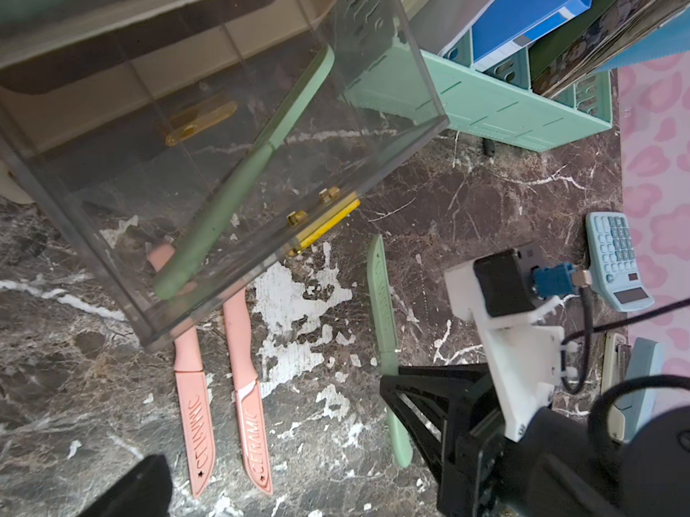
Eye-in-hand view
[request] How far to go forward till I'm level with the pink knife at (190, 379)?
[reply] 5.4 in more.
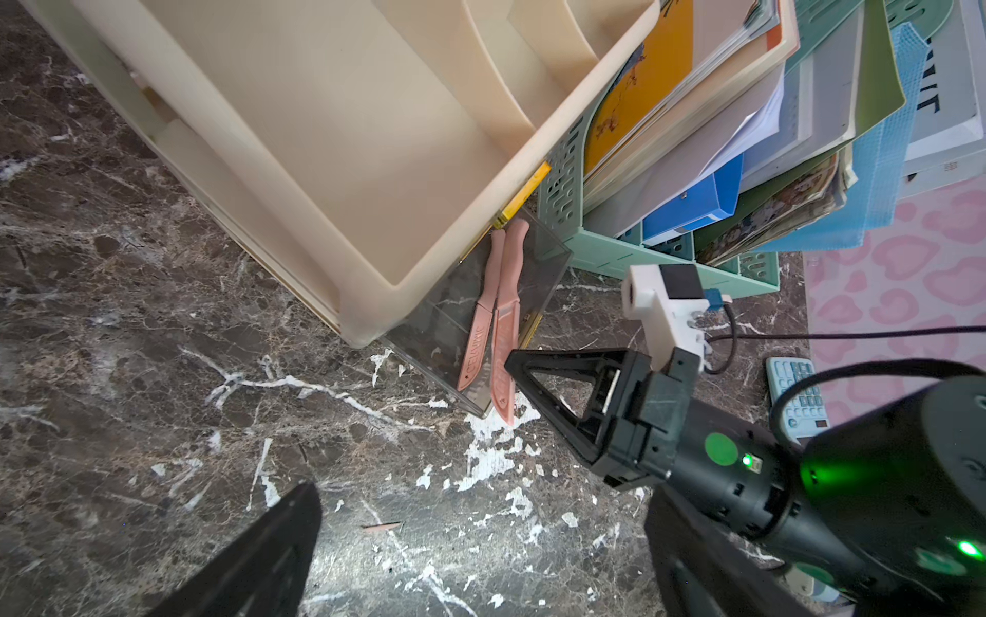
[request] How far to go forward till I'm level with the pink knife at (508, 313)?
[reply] 7.1 in more.
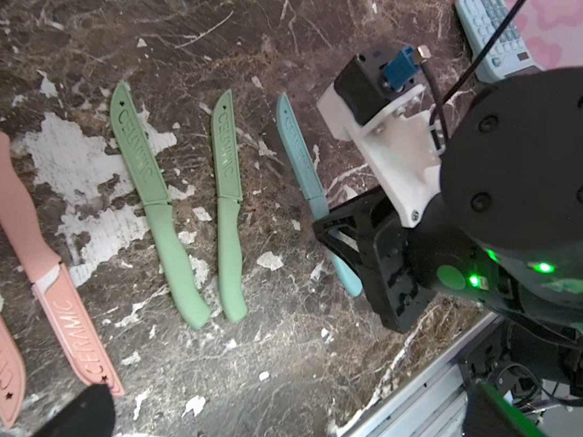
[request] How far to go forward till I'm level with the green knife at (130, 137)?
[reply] 7.0 in more.
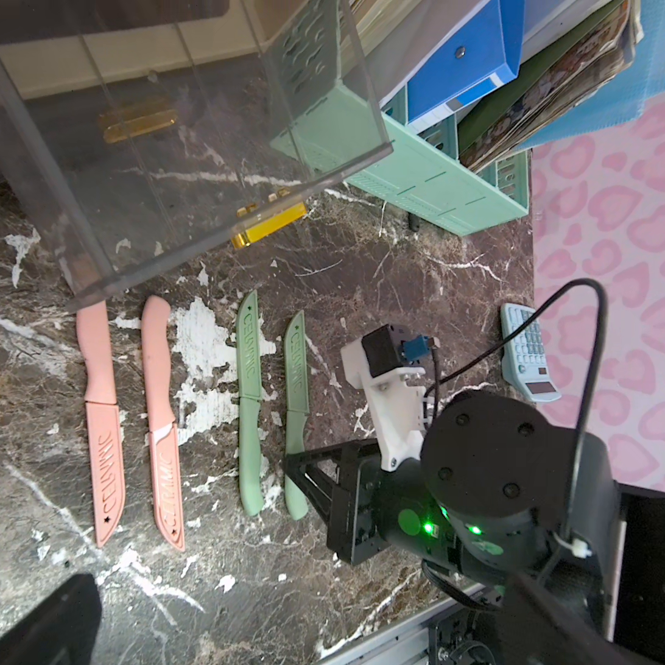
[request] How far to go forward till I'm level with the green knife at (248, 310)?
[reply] 10.2 in more.
